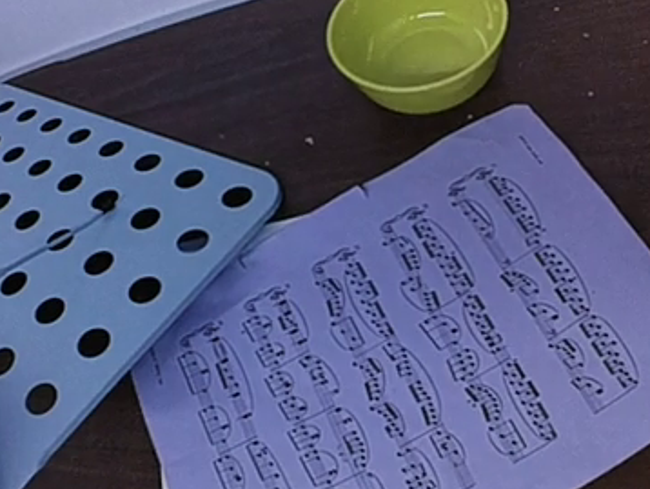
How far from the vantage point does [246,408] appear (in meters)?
0.338

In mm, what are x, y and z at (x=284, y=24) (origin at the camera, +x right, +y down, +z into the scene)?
(-33, -174, 468)

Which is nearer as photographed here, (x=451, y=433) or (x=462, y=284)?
(x=451, y=433)

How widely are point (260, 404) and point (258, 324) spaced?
4.8cm

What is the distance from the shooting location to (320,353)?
1.113 feet

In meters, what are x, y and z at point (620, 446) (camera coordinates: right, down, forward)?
(0.142, 0.099, 0.265)

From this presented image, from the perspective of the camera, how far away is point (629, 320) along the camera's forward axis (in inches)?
11.44

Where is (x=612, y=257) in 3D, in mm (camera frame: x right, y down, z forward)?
(155, 8, 308)

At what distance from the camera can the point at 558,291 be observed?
1.018 feet

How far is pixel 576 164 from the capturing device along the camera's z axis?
338 mm

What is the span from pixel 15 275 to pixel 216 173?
150 millimetres

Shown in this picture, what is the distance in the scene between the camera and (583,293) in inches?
12.01

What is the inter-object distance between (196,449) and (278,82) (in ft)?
0.856

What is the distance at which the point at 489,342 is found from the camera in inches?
12.28

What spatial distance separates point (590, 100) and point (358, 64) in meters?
0.150

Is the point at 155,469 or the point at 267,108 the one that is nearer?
the point at 155,469

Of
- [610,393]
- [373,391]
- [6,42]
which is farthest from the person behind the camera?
[6,42]

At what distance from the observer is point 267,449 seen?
0.324m

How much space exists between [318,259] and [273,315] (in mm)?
42

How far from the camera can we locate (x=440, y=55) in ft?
1.287

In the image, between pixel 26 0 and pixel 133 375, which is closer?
pixel 133 375

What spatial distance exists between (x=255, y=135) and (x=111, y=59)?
0.646 ft

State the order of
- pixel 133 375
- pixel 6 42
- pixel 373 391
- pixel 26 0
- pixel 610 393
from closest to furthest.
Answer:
pixel 610 393, pixel 373 391, pixel 133 375, pixel 26 0, pixel 6 42
